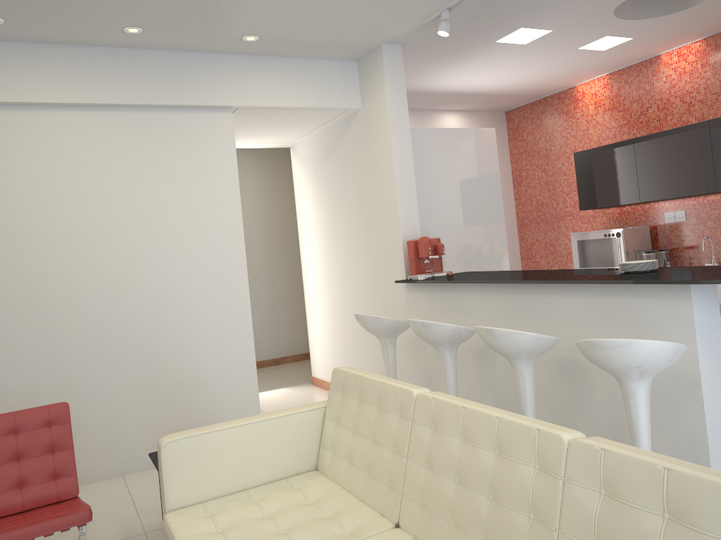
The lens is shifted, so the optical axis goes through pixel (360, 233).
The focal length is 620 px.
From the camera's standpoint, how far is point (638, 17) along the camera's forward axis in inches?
207

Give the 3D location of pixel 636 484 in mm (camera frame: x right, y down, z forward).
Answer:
(656, 598, 1484)

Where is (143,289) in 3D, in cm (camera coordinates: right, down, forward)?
(-165, 43, 475)

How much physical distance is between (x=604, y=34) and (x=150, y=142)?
13.2 ft

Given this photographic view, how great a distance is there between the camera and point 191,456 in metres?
2.76

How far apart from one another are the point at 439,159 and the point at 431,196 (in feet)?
1.16

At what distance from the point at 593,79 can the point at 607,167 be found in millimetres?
1203

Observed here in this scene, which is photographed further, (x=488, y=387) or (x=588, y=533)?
(x=488, y=387)

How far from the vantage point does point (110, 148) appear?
4718mm

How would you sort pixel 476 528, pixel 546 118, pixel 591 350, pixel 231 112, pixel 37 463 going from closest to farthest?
pixel 476 528 → pixel 591 350 → pixel 37 463 → pixel 231 112 → pixel 546 118

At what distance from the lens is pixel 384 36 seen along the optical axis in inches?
199

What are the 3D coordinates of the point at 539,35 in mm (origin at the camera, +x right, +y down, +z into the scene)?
(1564, -1728, 5440)

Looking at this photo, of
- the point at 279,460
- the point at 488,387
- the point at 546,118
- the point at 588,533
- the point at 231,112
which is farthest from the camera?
the point at 546,118

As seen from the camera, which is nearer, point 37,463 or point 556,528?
point 556,528

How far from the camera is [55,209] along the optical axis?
4.52 meters

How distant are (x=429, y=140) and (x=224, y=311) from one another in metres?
2.32

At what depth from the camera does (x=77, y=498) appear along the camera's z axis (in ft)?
10.8

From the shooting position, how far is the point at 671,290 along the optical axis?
9.73 ft

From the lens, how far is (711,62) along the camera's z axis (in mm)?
5906

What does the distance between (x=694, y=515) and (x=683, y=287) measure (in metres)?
1.78

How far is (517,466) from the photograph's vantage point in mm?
1842

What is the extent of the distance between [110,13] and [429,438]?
135 inches

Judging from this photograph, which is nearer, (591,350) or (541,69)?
(591,350)
